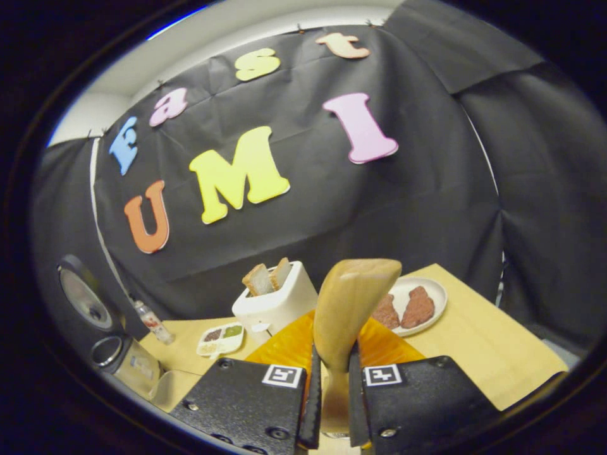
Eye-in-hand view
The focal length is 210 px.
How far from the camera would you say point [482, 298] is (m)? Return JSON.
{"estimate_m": 0.276}
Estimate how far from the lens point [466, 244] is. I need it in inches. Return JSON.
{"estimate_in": 22.4}
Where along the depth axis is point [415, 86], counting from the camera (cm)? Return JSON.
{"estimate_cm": 50.1}
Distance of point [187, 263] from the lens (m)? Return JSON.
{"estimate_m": 0.705}
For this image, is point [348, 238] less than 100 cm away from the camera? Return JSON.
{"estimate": true}
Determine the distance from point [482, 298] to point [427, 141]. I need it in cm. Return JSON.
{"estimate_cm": 58.1}
